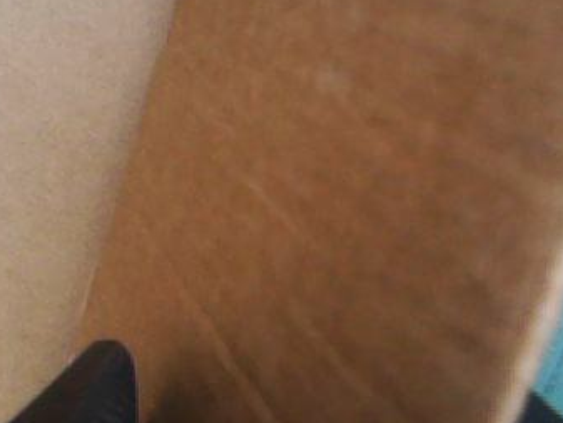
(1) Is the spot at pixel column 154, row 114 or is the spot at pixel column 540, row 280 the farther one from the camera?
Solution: The spot at pixel column 154, row 114 sits farther back.
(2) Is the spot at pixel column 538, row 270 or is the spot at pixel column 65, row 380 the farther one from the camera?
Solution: The spot at pixel column 65, row 380 sits farther back.
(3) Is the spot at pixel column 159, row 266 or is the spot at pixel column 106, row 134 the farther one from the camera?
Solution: The spot at pixel column 106, row 134 sits farther back.
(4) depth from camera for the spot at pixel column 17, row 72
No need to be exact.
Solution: Looks like 7 inches.
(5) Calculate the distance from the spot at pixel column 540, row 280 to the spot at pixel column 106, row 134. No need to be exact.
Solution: Close to 5 inches.
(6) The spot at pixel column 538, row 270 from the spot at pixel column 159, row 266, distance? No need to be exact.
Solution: Estimated: 3 inches.
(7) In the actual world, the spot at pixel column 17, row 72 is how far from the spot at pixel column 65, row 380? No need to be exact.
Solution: Around 3 inches.
